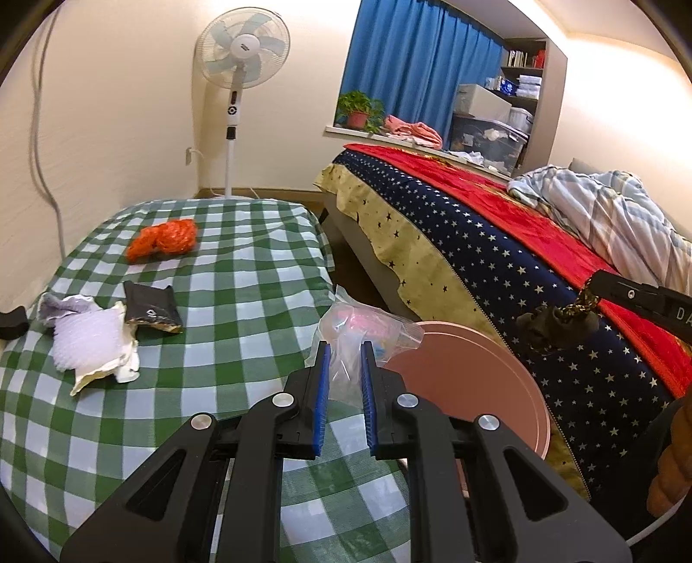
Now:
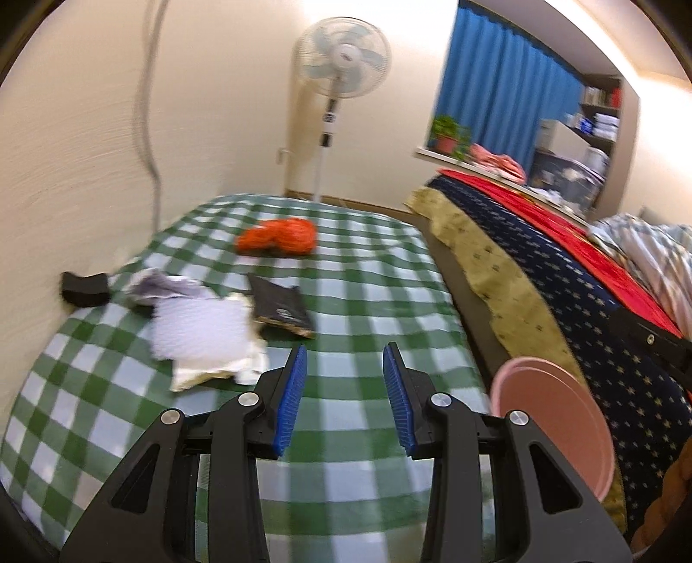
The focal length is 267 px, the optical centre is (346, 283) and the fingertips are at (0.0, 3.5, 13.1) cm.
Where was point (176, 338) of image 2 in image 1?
[68, 350]
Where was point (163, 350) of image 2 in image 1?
[61, 362]
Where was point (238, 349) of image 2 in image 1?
[113, 351]
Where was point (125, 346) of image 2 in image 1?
[40, 365]
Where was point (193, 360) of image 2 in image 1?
[83, 367]
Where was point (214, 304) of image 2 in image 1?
[97, 315]
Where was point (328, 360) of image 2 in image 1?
[191, 352]
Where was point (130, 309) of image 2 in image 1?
[43, 333]
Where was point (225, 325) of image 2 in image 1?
[103, 333]
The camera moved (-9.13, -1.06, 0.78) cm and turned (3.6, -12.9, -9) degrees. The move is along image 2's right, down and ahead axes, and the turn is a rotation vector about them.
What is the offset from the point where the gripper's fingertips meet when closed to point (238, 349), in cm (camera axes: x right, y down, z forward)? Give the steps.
Match in image 1: (113, 351)
Lens distortion: too large to triangulate
Depth by eye ≈ 19.8 cm
Right of the camera ≈ -8.6 cm
Down from the camera ≈ 5.3 cm
From the fingertips = (right, down, depth) - fingertips = (-8.6, 5.3, 19.8) - (0.0, 3.5, 13.1) = (-8.6, 1.8, 6.7) cm
Would the fingertips close on that exact spot? no
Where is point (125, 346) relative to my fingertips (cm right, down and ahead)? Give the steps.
Match in image 1: (40, 365)
Lens distortion: too large to triangulate
Depth by eye ≈ 17.2 cm
Right of the camera ≈ -19.7 cm
Down from the camera ≈ 5.7 cm
From the fingertips = (right, down, depth) - fingertips = (-19.7, 5.7, 17.2) - (0.0, 3.5, 13.1) = (-19.7, 2.2, 4.1) cm
Would the fingertips close on that exact spot? no
